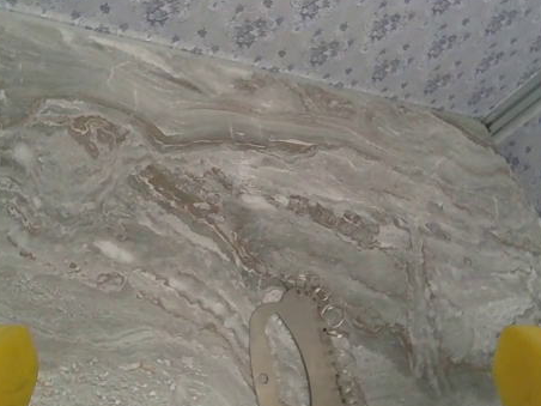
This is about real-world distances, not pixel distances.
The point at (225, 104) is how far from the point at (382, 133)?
0.246 meters
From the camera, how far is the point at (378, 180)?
0.598 meters
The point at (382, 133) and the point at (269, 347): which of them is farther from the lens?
the point at (382, 133)
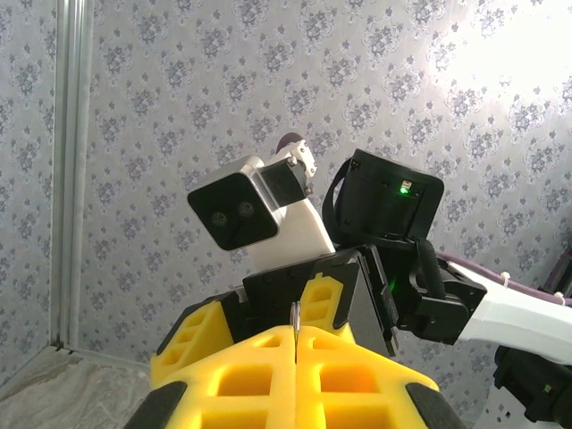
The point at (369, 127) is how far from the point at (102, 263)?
0.632 meters
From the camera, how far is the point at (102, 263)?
0.767 meters
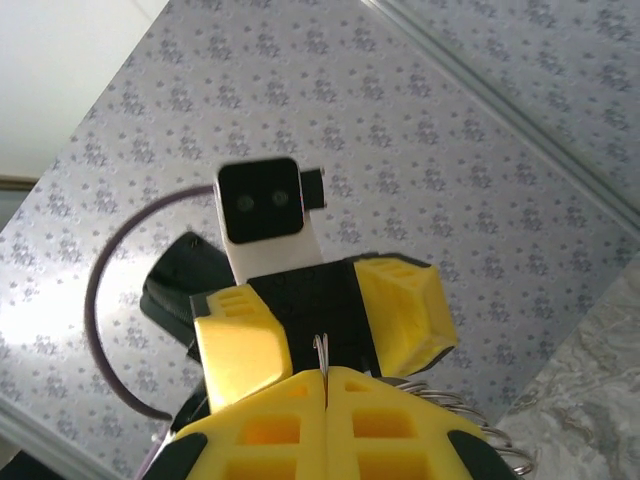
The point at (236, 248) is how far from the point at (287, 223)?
0.030 meters
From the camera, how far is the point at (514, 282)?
0.748 meters
